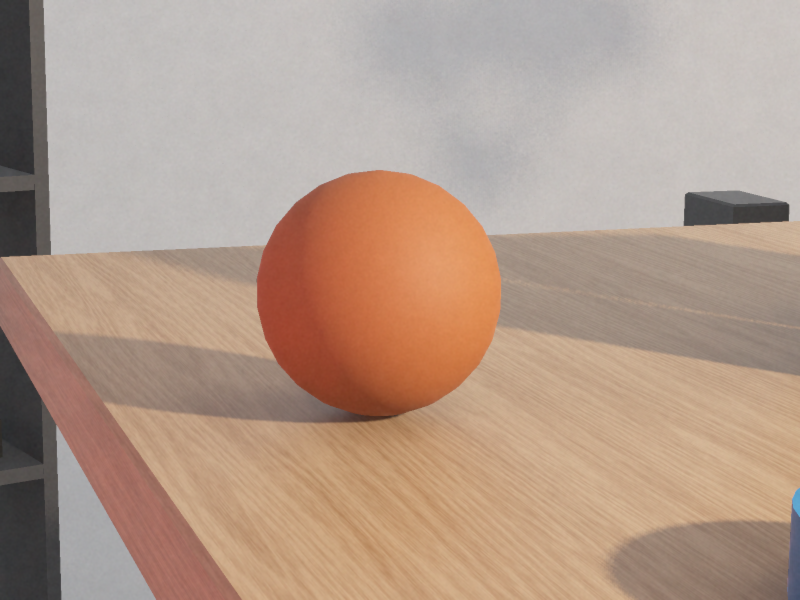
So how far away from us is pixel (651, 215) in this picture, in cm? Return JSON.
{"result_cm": 396}
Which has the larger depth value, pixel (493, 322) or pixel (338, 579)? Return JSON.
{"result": "pixel (493, 322)"}
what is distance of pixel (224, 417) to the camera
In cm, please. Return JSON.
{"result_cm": 47}
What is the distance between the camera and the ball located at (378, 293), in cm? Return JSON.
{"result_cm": 44}
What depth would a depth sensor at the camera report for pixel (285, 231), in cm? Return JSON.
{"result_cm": 46}
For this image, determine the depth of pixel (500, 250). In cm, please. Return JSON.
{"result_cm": 75}
